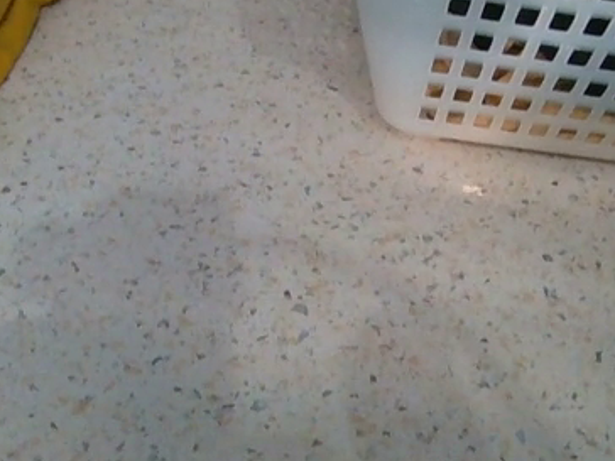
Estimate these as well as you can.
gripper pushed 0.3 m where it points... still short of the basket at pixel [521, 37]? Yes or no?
no
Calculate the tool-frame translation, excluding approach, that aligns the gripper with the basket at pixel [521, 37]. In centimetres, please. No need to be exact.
The alignment correction needed for the basket at pixel [521, 37] in the gripper's own frame is 7 cm right and 2 cm up.
